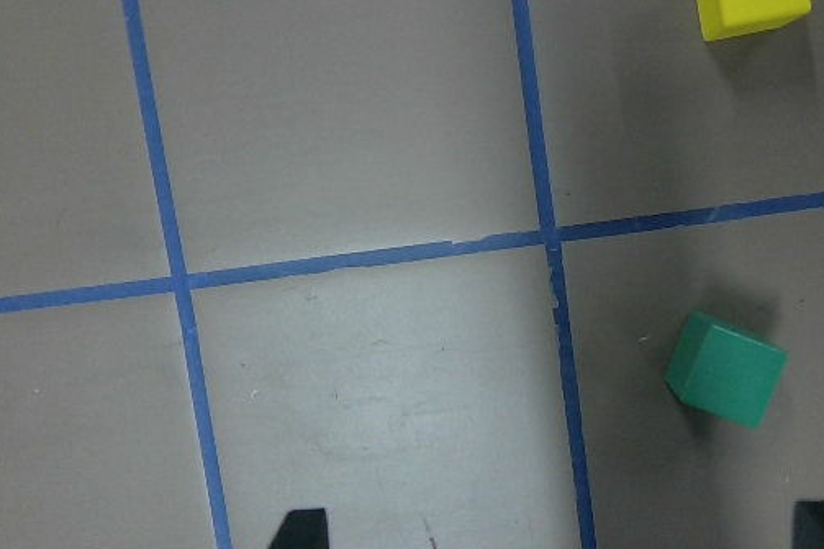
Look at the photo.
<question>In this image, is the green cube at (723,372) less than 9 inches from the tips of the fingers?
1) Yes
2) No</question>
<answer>2) No</answer>
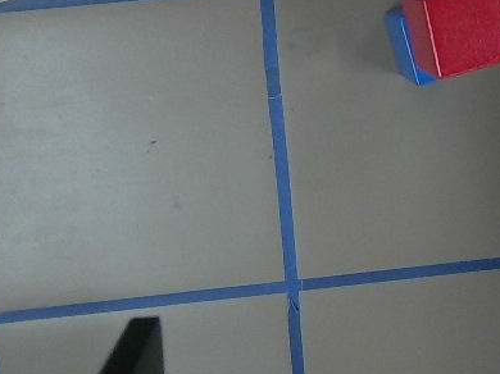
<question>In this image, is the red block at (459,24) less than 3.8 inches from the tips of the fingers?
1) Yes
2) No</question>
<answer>2) No</answer>
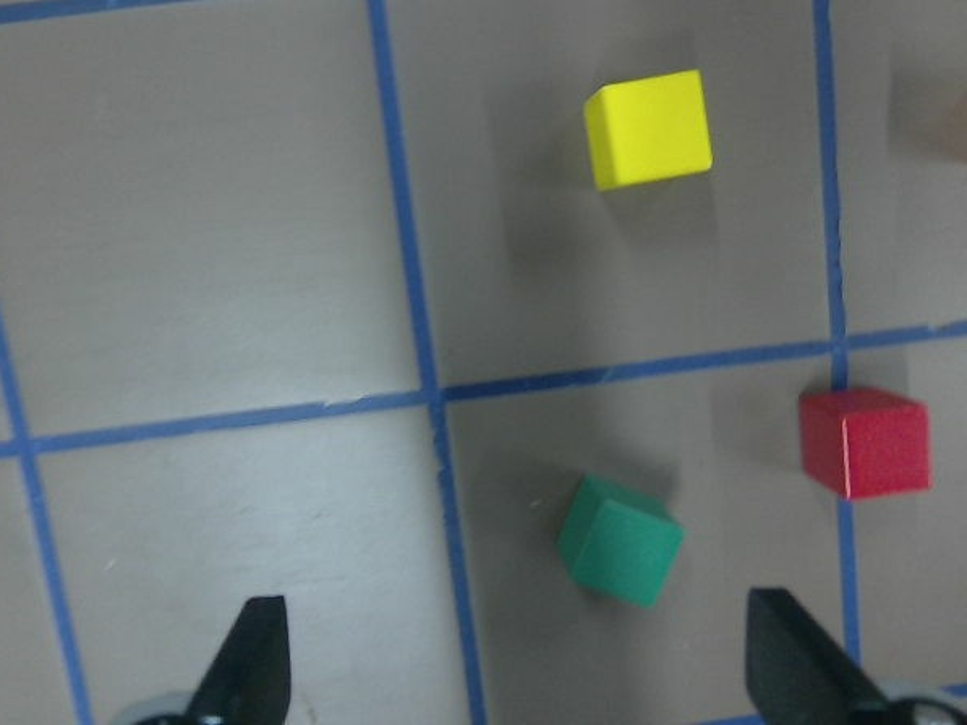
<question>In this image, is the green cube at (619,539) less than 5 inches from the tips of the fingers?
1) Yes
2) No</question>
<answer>2) No</answer>
